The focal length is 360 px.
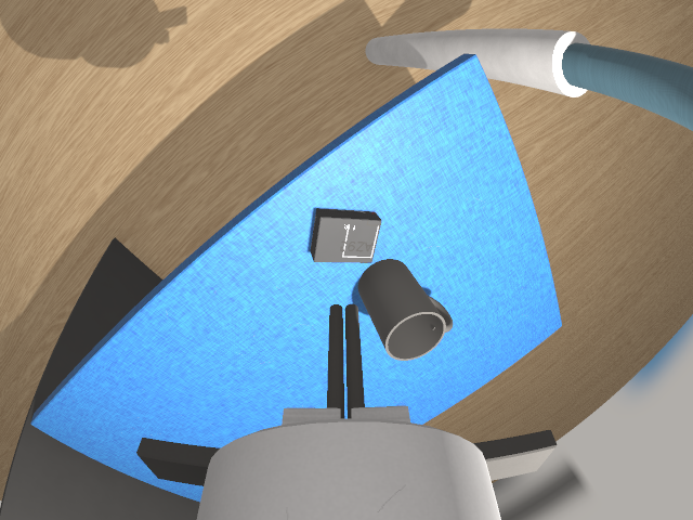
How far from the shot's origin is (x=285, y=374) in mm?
519

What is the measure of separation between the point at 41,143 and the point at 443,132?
3.970 ft

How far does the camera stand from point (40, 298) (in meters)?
1.09

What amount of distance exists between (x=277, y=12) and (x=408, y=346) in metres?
0.97

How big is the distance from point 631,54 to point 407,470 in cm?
42.7

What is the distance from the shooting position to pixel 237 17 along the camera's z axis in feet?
2.75

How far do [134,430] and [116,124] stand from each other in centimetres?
87.6

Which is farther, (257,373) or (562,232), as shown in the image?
(562,232)

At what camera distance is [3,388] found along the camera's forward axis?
1237mm

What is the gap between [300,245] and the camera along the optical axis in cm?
41.3

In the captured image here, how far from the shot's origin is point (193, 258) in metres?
0.40

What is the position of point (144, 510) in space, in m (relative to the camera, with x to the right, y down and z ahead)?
(-0.435, 0.540, 0.557)

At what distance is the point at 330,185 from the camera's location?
1.259 feet

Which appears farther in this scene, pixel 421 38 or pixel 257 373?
pixel 421 38

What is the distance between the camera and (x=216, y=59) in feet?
2.91

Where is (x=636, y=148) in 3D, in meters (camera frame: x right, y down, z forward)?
(1.593, -0.610, 1.463)

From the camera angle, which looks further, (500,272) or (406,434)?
(500,272)
